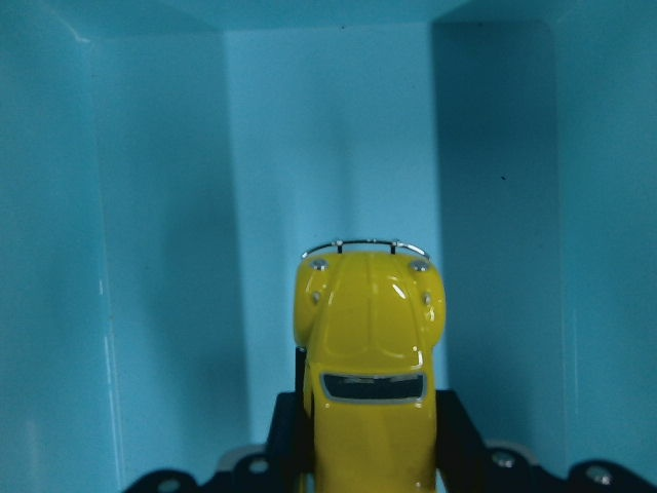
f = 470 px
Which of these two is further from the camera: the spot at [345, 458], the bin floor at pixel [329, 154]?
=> the bin floor at pixel [329, 154]
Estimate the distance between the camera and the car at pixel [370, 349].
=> 0.133 metres
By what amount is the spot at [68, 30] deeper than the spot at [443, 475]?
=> 0.066 metres
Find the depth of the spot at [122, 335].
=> 0.218 metres
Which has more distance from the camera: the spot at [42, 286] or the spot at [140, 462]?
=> the spot at [140, 462]
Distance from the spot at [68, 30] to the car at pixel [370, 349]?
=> 0.184 metres
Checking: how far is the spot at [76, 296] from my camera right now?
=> 0.200 metres
